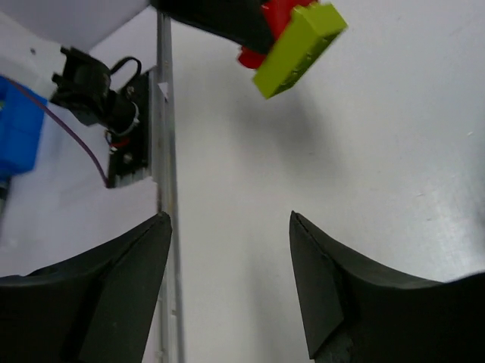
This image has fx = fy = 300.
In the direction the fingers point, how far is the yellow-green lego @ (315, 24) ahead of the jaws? About 0.092 m, forward only.
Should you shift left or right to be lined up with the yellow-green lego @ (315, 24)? I'm going with right.
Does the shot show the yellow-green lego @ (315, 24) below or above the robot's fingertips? In the shot, the yellow-green lego @ (315, 24) is above the robot's fingertips.
